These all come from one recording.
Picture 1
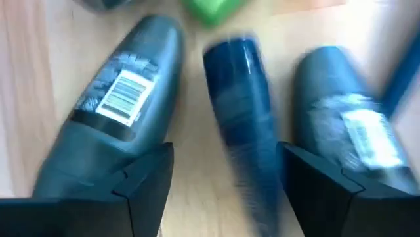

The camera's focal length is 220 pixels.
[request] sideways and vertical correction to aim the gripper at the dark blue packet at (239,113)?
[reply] Approximately 0.002 metres to the right and 0.026 metres up.
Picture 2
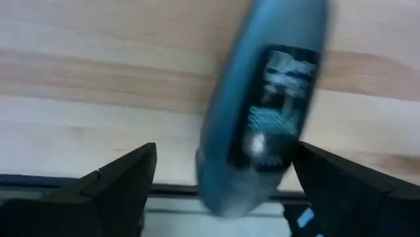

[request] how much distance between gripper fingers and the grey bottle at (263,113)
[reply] Around 0.038 metres, I'd say.
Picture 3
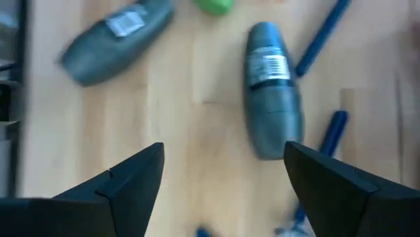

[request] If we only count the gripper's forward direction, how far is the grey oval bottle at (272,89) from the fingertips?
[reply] 0.056 metres ahead.
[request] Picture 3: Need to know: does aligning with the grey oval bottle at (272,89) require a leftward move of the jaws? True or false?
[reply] false
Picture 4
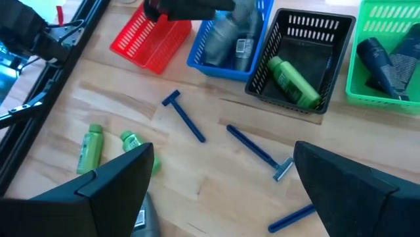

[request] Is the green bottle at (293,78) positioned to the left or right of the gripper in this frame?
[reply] The green bottle at (293,78)? right.
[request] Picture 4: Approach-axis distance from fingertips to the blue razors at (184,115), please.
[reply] Around 0.263 metres to go.
